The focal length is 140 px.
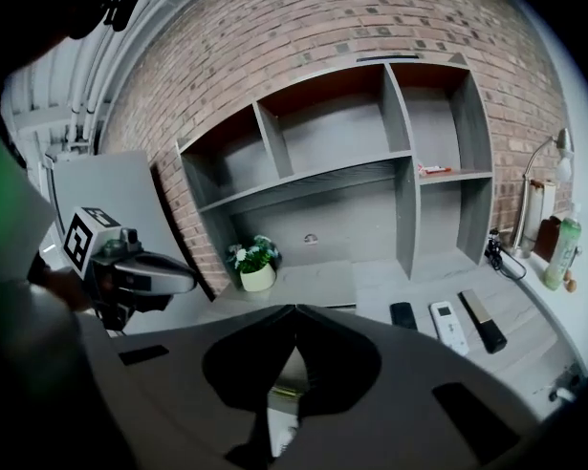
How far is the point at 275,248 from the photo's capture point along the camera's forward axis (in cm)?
55.6

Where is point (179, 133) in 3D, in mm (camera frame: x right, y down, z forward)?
(-544, -484, 493)

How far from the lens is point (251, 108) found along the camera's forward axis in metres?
0.287

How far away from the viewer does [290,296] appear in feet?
1.232

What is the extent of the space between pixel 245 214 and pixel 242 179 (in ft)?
0.451

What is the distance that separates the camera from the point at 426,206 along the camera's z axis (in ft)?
1.196

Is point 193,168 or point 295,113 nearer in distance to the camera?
point 295,113

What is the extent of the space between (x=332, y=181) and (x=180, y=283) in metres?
0.421

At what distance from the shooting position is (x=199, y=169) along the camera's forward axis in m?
0.445

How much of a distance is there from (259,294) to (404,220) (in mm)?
520

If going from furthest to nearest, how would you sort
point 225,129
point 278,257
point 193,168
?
point 278,257
point 193,168
point 225,129

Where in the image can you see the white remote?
[446,324]

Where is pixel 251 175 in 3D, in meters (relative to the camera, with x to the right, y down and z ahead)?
(-0.149, -0.213, 0.481)

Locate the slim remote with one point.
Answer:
[483,320]

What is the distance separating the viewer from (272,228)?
550 mm

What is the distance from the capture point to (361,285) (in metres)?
0.400

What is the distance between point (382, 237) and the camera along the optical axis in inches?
17.56

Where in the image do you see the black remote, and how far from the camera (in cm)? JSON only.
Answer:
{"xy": [403, 314], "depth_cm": 24.9}

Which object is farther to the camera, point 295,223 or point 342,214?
point 295,223

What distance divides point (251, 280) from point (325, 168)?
42.6 cm
